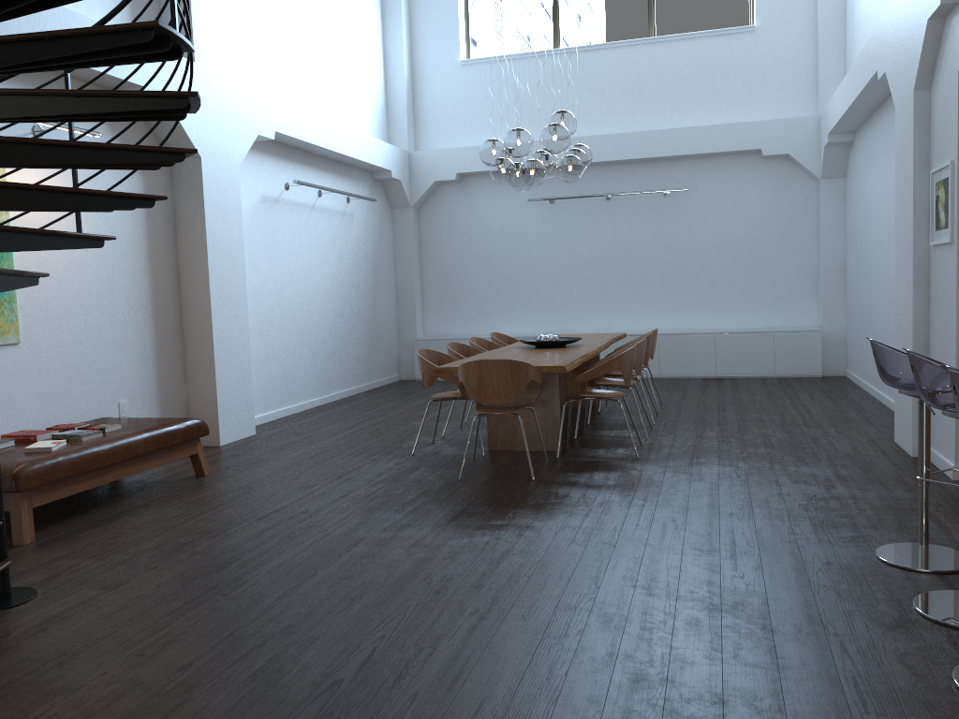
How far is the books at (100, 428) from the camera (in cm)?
561.9
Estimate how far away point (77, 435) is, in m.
5.329
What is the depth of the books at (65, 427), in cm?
572.1
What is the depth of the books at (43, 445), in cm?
503.0
